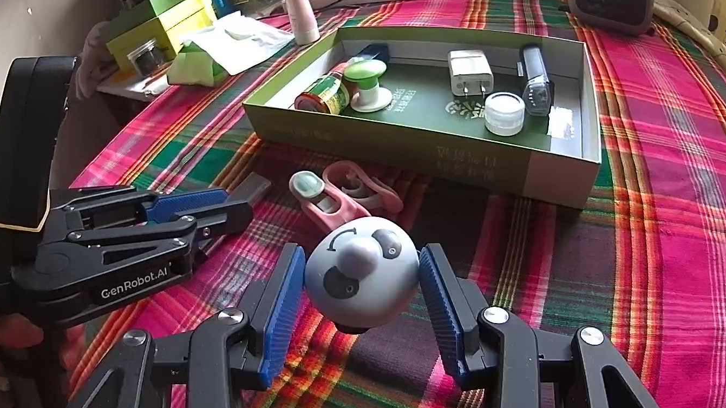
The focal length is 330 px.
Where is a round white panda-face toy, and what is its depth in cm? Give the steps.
Pixel: (362, 272)
Opposite edges: (322, 313), (406, 233)
Size in pixels = sqrt((406 - 322)^2 + (313 - 233)^2) = 116 px
Real size ≈ 4.3 cm
Depth = focal length * real size / size in pixels = 330 * 4.3 / 116 = 12.2 cm
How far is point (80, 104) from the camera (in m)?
0.848
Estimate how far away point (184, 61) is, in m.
0.368
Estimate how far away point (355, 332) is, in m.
0.118
